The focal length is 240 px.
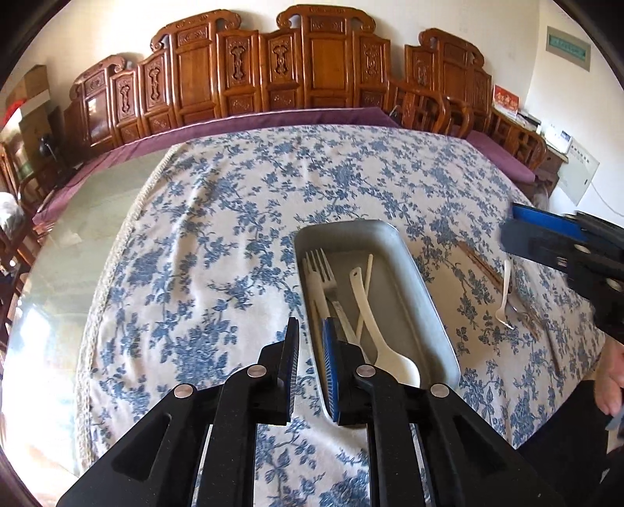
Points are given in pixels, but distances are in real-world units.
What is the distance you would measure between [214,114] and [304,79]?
509mm

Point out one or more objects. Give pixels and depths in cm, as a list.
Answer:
- metal fork (323, 269): 28.5 cm
- white plastic fork (505, 296): 26.8 cm
- white spoon (373, 329): 22.5 cm
- metal tray (427, 300): 21.5 cm

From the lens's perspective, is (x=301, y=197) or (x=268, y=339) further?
(x=301, y=197)

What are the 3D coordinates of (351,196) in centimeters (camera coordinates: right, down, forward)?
(6.8, -11.6, 39.2)

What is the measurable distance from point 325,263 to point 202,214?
0.226 meters

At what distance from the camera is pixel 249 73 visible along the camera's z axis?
3.003 feet

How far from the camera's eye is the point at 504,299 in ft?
0.873

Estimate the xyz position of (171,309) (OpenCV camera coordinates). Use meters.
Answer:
(-0.172, 0.055, 0.255)

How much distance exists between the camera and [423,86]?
101.3cm

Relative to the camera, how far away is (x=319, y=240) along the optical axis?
0.284 m

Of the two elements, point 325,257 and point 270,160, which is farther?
point 270,160

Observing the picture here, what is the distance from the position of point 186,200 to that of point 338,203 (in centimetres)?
27.5

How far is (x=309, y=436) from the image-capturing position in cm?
18.1

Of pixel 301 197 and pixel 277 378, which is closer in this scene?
pixel 277 378

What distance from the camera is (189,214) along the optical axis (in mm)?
353

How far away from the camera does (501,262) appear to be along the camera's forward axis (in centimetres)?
31.3

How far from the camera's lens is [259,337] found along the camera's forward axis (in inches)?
9.57

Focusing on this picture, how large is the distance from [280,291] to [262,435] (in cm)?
16.1
